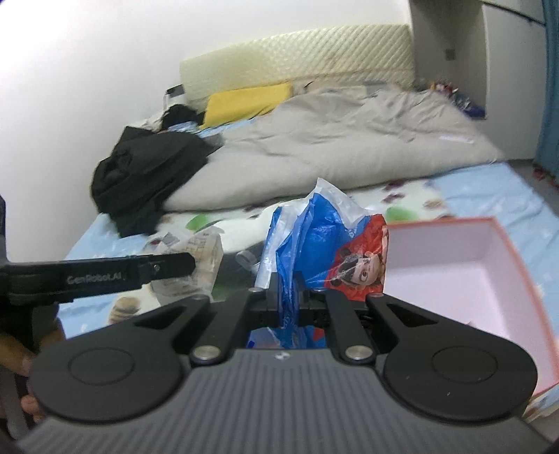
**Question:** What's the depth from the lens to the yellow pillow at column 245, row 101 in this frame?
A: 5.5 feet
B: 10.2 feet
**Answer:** A

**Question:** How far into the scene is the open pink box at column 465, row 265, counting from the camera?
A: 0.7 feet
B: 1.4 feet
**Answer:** B

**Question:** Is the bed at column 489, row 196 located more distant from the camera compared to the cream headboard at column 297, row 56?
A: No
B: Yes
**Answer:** A

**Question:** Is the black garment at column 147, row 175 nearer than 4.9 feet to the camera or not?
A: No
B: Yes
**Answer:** B

